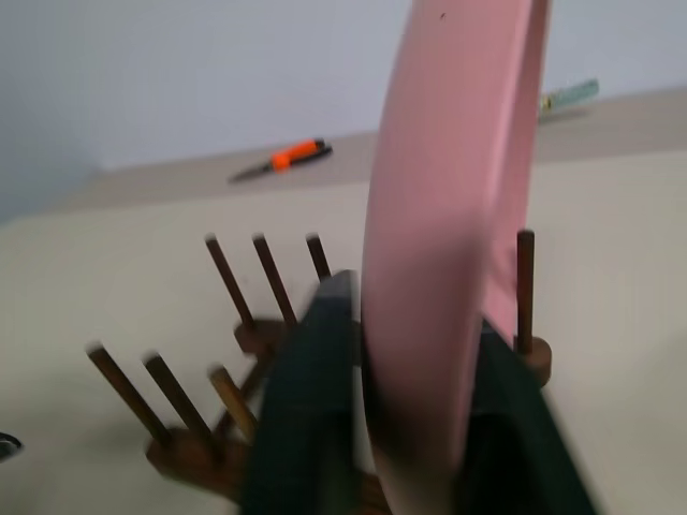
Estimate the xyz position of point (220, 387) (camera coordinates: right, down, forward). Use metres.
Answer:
(-0.047, 0.053, 0.170)

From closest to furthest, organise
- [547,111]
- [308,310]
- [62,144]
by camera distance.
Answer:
[308,310] < [547,111] < [62,144]

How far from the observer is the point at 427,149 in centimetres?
6.2

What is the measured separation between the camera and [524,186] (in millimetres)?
172

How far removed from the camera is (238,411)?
0.176m

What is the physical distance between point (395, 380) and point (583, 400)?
19.0cm

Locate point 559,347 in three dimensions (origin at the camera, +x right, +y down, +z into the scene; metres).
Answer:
(0.125, 0.051, 0.237)

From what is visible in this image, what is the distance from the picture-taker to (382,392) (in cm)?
6.8

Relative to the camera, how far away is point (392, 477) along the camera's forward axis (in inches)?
2.85

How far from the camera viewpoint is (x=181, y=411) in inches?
7.82

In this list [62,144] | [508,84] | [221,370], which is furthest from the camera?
[62,144]

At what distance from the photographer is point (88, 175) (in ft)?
2.798

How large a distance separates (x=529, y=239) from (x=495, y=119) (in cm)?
13.3

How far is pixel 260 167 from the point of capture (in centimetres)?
62.0

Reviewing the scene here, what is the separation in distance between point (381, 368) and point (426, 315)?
0.012 metres

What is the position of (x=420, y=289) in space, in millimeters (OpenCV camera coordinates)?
(12, 5, 63)

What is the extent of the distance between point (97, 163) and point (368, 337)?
0.925 meters

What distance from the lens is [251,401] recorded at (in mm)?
259

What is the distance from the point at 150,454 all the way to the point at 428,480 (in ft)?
0.656

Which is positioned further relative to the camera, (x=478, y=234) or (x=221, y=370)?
(x=221, y=370)

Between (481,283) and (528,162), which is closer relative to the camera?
(481,283)

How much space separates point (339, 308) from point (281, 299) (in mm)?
206
